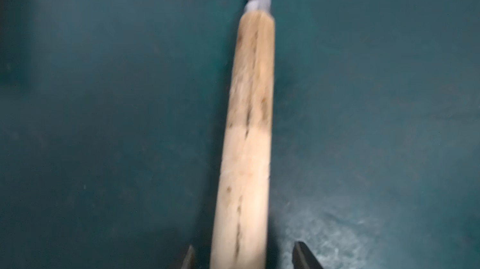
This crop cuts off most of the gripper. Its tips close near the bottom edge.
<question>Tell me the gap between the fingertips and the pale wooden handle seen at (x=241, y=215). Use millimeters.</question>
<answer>23 millimetres</answer>
